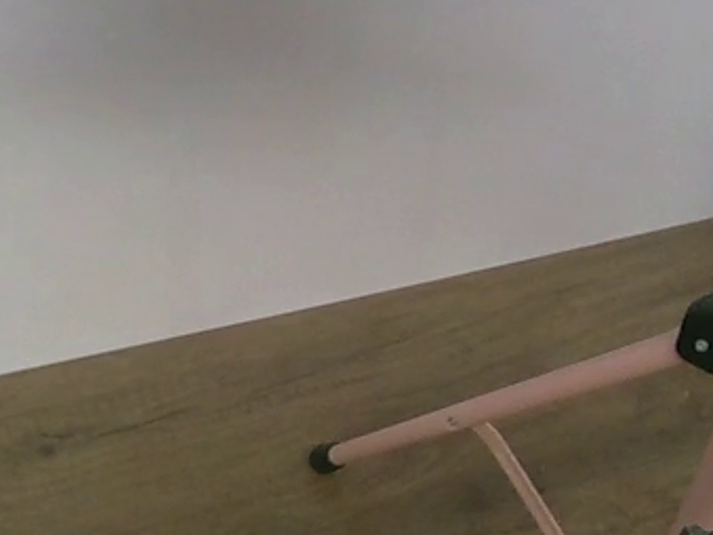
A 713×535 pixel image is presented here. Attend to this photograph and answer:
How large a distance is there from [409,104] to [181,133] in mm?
185

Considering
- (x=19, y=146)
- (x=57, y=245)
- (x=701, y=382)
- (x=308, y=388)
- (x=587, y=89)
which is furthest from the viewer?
(x=587, y=89)

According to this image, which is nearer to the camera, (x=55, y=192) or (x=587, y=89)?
(x=55, y=192)

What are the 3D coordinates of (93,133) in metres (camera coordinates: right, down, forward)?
(-0.180, -0.091, 0.550)

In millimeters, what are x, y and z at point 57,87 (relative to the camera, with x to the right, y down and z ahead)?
(-195, -117, 522)

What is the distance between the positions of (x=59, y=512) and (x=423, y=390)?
279 millimetres

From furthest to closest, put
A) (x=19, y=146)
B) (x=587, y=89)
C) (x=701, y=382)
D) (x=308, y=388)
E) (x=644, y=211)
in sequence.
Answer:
(x=644, y=211) → (x=587, y=89) → (x=701, y=382) → (x=308, y=388) → (x=19, y=146)

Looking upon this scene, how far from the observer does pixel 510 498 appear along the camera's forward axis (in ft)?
1.807

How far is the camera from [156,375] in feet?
2.035

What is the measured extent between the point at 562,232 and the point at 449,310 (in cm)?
16.5

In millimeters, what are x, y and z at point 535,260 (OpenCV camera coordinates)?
(169, -7, 811)

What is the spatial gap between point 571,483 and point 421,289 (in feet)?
0.785

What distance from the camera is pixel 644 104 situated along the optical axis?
0.778 meters

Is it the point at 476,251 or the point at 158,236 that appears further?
the point at 476,251

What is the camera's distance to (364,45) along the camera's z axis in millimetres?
613

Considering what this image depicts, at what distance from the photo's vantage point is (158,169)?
58.5cm

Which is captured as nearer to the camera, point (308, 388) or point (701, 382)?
point (308, 388)

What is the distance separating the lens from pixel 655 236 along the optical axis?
0.866 m

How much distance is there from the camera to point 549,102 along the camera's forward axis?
724mm

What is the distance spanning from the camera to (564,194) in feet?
2.600

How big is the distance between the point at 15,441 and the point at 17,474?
0.031 meters

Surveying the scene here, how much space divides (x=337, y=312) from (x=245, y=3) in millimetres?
275

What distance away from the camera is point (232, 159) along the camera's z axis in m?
0.609
